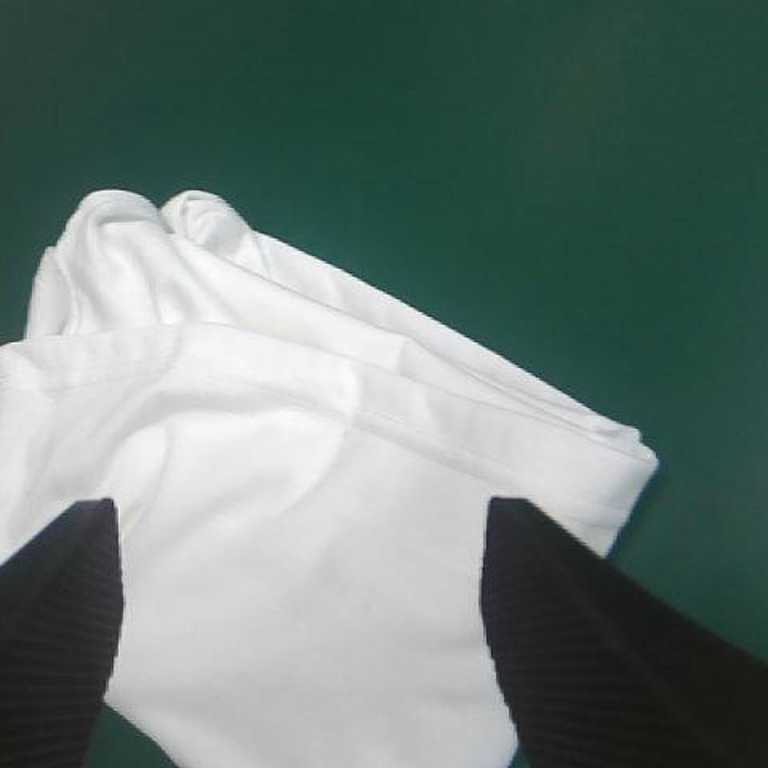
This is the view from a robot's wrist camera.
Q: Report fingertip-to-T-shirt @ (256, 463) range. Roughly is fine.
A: It measures 19 centimetres.
